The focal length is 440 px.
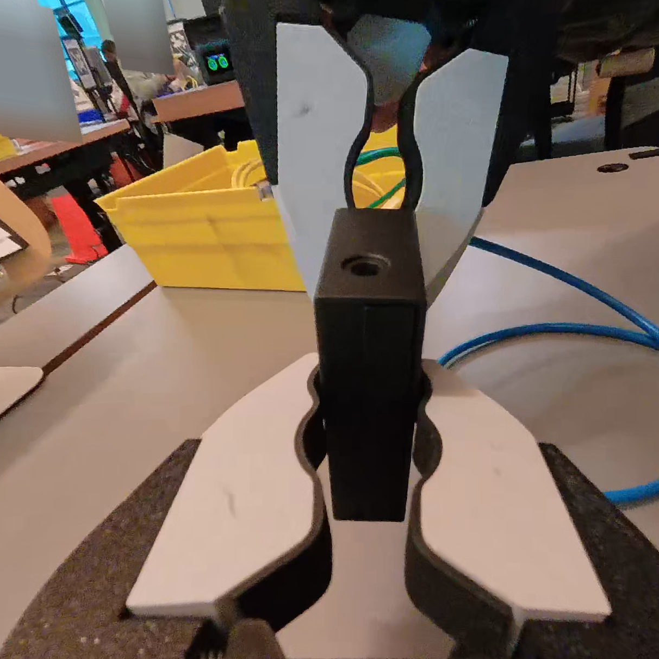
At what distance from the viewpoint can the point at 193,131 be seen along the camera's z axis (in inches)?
136.97

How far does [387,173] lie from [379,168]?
0.035ft

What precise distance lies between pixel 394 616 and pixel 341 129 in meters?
0.179

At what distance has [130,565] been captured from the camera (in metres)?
0.066

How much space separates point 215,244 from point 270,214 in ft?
0.283

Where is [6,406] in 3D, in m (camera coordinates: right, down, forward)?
(-0.267, 0.068, 0.385)

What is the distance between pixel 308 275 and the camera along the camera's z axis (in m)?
0.156

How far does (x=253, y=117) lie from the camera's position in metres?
0.143

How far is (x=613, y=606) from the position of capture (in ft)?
0.175

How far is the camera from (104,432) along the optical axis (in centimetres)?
32.7

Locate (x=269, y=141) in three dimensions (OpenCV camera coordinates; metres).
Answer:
(-0.017, -0.055, 0.144)

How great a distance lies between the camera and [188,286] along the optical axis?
529 mm

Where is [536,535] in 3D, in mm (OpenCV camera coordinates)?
(34, 34, 65)

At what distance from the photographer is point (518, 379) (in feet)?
0.869

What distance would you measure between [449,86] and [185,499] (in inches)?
5.25

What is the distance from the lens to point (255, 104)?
14.2 cm

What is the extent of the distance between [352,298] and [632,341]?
255 millimetres
